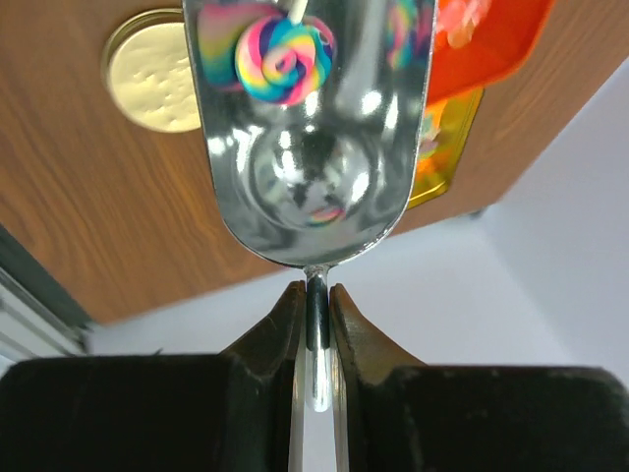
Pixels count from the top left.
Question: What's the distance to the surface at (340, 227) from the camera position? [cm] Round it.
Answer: 12 centimeters

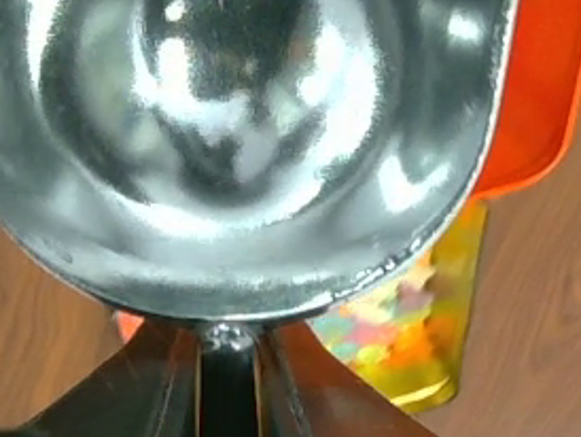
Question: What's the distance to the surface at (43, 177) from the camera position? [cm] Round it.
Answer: 9 centimeters

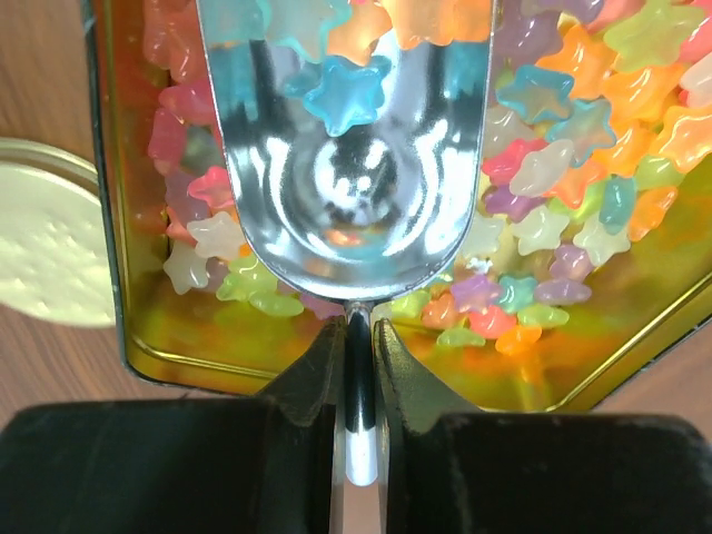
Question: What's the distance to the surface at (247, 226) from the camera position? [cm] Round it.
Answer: 10 centimeters

